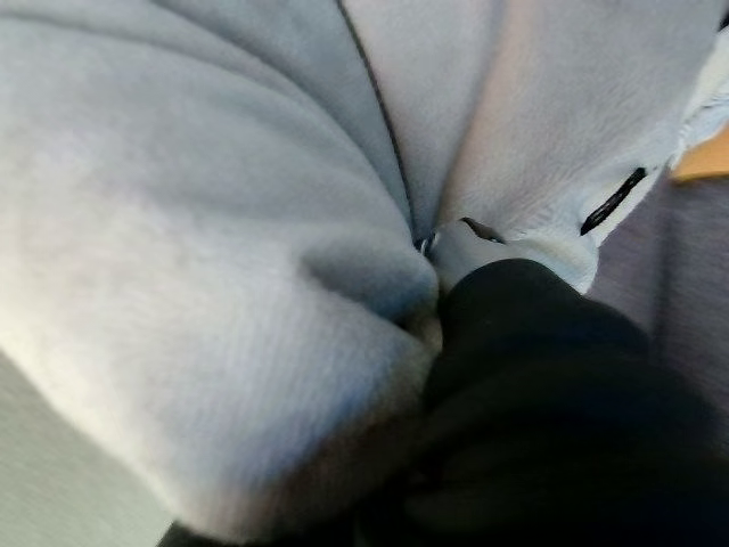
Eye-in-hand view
The point at 25,393 is at a depth of 0.408 metres.
The depth of the point at 681,309 is 0.535 metres.
Measured from the camera, the point at 699,352 is 0.540 metres away.
distance from the point at 699,352 to the point at 25,393 is roughly 0.930 metres
